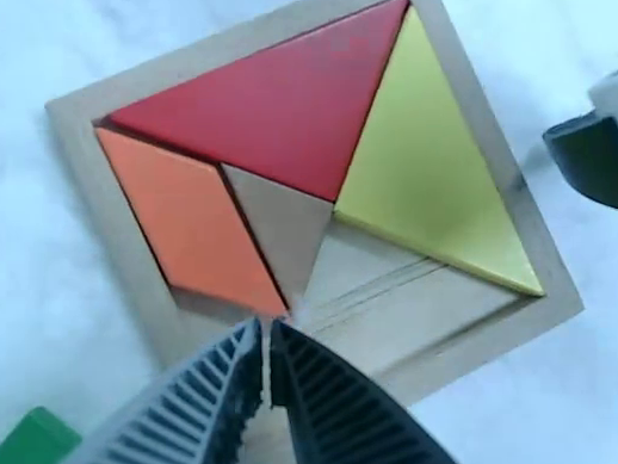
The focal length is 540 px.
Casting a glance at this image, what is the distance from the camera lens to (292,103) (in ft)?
0.521

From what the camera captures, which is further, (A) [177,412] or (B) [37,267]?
(B) [37,267]

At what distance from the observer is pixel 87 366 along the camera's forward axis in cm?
14.9

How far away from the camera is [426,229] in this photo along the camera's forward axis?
16.0 cm

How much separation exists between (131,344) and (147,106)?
0.222 feet

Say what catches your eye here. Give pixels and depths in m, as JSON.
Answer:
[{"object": "red triangle", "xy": [280, 99], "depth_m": 0.158}, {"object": "yellow triangle", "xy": [424, 184], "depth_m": 0.161}, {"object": "orange parallelogram", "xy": [190, 223], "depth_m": 0.152}]

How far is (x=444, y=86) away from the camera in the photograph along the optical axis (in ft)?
0.544

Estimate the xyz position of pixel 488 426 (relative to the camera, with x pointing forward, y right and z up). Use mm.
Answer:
(164, 54, -59)

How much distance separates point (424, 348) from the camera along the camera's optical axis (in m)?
0.164

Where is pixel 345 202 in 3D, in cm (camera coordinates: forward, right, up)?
(15.7, 1.1, 0.9)

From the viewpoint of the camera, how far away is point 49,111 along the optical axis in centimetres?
15.3

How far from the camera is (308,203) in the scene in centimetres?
15.6

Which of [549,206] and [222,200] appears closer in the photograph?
[222,200]

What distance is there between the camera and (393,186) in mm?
160

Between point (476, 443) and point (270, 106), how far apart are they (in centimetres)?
11.8

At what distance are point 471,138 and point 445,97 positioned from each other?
1.5cm

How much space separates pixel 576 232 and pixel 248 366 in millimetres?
120

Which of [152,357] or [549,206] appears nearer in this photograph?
[152,357]
